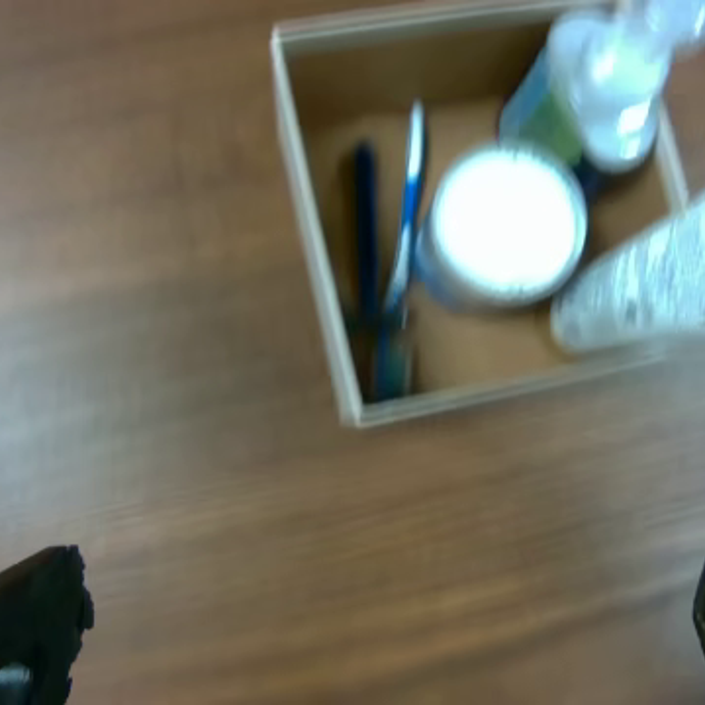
Q1. Please report the left/right offset of the box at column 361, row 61 from the gripper.
A1. left: 1.8 centimeters

Q2. 12 centimeters forward along the gripper axis — would that still leave it short of the box?
A2. yes

Q3. Vertically, in the tool's frame, how far is it from the tool tip's line to the box?
A3. up: 6.4 centimeters

